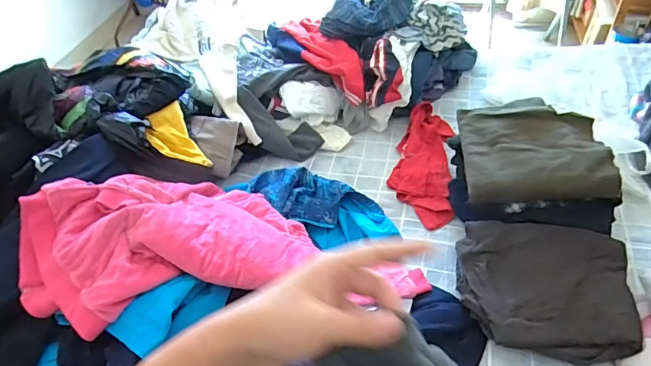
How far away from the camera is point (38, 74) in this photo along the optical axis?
88.5cm

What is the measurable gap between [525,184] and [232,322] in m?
0.763

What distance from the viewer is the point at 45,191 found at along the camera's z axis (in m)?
0.802

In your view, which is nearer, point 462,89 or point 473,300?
point 473,300

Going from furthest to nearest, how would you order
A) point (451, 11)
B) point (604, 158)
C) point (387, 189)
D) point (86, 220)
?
point (451, 11) > point (387, 189) > point (604, 158) > point (86, 220)

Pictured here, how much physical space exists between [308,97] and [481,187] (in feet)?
1.743

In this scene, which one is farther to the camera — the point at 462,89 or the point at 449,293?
the point at 462,89

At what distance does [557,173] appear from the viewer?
35.32 inches

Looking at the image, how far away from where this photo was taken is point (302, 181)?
3.520 feet

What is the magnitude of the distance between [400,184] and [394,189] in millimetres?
20

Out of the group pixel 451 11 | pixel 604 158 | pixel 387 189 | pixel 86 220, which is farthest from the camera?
pixel 451 11

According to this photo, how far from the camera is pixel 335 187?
3.578 ft

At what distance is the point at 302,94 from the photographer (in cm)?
123.8

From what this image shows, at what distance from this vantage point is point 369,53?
1.303 meters

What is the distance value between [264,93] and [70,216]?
0.584 metres

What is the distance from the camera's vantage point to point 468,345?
2.844 feet

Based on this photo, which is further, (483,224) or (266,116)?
(266,116)

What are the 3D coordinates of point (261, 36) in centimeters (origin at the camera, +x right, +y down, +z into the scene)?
(-19.9, -45.7, 143.6)

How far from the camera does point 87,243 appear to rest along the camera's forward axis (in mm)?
789

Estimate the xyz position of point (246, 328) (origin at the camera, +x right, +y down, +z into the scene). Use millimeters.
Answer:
(-50, 92, 293)

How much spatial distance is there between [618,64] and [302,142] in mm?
1007

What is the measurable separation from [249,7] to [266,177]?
1.523m

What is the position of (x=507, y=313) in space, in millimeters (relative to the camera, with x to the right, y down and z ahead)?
(344, 247, 872)
